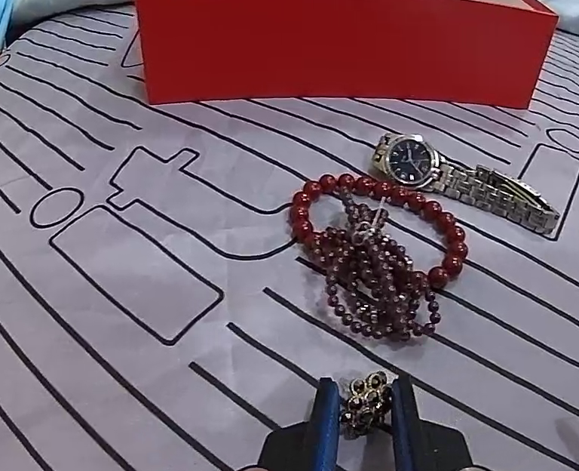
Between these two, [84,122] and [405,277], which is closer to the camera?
[405,277]

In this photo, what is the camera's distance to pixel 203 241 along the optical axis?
0.17 meters

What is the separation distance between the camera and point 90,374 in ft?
0.45

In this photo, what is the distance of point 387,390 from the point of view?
0.412 ft

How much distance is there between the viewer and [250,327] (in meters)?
0.15

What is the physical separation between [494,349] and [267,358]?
0.248 ft

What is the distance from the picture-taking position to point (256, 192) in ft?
0.64

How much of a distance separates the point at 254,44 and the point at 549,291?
0.601 ft

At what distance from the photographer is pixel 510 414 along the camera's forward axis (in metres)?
0.12

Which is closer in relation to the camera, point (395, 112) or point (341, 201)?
point (341, 201)

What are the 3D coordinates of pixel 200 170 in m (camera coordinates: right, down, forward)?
(-0.040, -0.029, 0.205)

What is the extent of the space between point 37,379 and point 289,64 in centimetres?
19.0

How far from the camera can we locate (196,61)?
232mm

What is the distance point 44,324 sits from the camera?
0.15 meters

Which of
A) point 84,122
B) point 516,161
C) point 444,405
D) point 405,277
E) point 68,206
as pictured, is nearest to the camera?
point 444,405

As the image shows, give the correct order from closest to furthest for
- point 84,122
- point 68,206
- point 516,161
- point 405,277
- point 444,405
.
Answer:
1. point 444,405
2. point 405,277
3. point 68,206
4. point 516,161
5. point 84,122

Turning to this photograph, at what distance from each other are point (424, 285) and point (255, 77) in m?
0.15

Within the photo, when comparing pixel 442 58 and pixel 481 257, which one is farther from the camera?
pixel 442 58

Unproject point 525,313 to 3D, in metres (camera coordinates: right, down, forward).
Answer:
(0.085, 0.028, 0.151)

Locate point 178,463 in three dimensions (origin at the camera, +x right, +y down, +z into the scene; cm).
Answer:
(-3.3, 6.3, 11.7)

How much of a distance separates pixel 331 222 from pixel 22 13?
0.40 metres

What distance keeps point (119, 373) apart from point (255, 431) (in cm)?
4.8

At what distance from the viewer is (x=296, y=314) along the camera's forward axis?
0.15m
